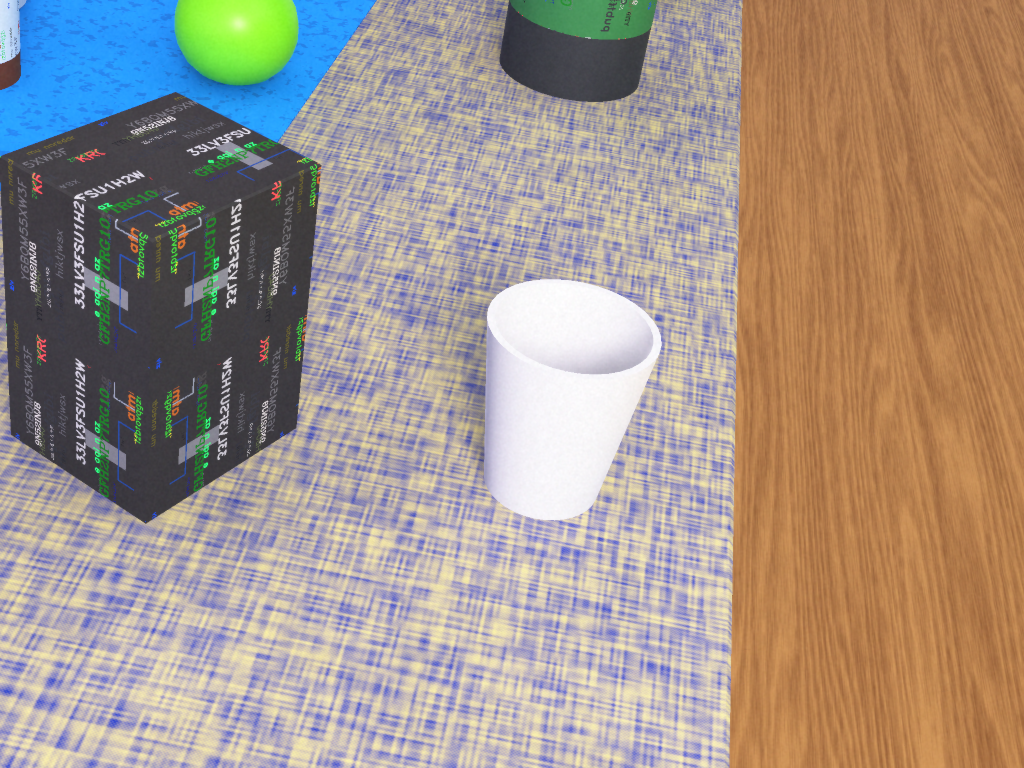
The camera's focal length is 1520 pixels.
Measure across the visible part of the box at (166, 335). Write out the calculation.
Real size ≈ 15.0 cm
Opposite edges: (157, 98), (174, 505)
Size in pixels = sqrt((174 - 157)^2 + (505 - 98)^2) = 407 px
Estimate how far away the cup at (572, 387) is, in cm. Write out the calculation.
Real size ≈ 9.1 cm
Opposite edges: (570, 517), (574, 281)
Size in pixels = sqrt((574 - 570)^2 + (517 - 281)^2) = 236 px
Depth = focal length * real size / size in pixels = 1520 * 9.1 / 236 = 58.6 cm
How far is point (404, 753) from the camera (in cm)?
48.3
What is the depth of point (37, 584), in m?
0.52
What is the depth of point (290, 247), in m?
0.55
